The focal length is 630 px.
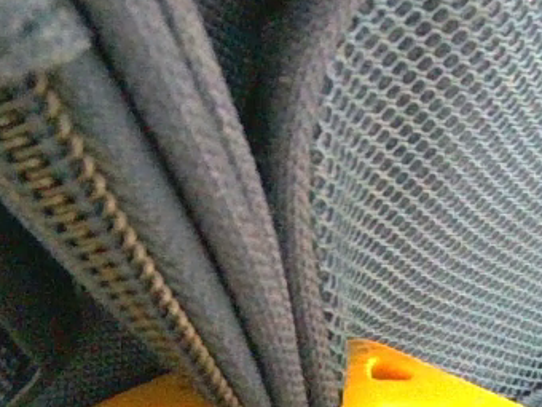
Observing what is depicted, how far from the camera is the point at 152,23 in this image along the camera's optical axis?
5.0cm

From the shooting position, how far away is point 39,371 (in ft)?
0.252

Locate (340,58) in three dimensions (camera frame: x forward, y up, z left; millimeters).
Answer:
(71, 17, -8)

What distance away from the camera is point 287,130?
7.0 centimetres

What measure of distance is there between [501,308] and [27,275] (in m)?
0.074

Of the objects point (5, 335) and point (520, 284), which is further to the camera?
point (520, 284)

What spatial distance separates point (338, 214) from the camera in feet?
0.255

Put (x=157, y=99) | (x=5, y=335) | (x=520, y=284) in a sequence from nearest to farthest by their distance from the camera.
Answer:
1. (x=157, y=99)
2. (x=5, y=335)
3. (x=520, y=284)

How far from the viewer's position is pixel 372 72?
0.243ft

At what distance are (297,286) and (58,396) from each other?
0.119 ft

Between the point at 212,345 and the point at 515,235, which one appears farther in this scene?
the point at 515,235

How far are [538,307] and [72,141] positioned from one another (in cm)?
8.9

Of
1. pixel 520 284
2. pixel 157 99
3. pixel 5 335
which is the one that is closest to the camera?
pixel 157 99

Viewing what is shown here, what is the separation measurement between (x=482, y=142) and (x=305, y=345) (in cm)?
3.9

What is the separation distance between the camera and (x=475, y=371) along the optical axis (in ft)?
0.362

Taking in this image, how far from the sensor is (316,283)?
74mm

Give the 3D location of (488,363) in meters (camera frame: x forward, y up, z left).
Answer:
(0.110, -0.028, -0.038)

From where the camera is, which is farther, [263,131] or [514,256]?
[514,256]

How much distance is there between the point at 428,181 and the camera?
0.087 meters

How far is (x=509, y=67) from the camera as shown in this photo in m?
0.082

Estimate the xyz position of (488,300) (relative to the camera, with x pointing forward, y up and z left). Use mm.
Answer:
(103, -16, -36)

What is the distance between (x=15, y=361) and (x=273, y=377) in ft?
0.101
